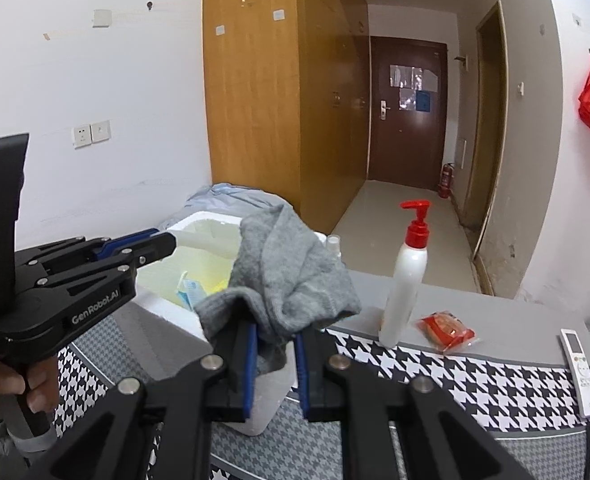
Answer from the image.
- Tell me which of the point at x=154, y=102 and the point at x=153, y=337 sits nearer to the lens.
- The point at x=153, y=337
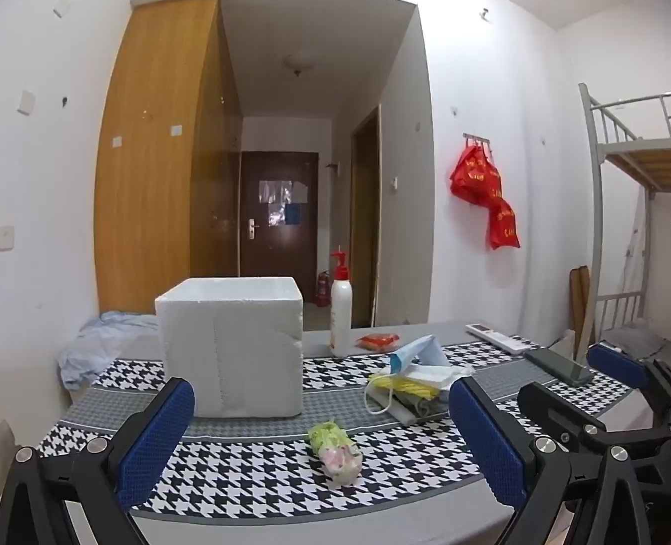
- Tell me which of the point at x=336, y=156 and the point at x=295, y=52 sits nearer to the lens.
- The point at x=295, y=52
